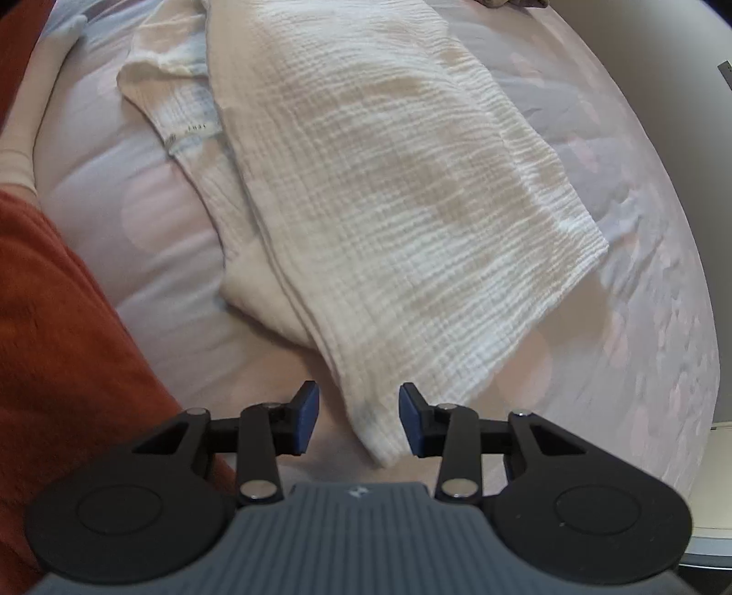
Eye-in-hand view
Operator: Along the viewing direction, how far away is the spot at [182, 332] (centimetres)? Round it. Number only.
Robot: 18
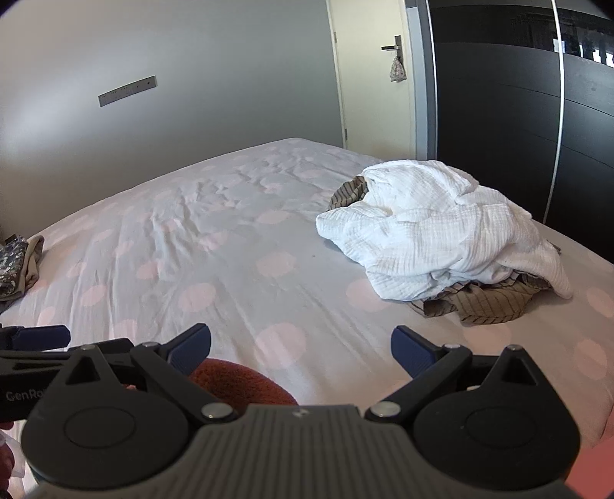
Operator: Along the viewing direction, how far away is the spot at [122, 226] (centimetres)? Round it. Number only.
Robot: 78
